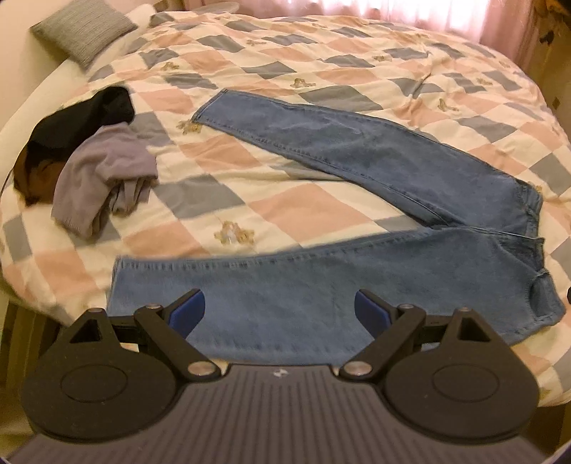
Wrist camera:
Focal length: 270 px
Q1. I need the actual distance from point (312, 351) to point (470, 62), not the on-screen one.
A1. 126.5 centimeters

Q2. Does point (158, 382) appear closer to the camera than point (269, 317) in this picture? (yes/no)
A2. Yes

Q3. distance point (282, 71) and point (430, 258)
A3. 70.4 centimeters

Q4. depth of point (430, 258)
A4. 41.3 centimeters

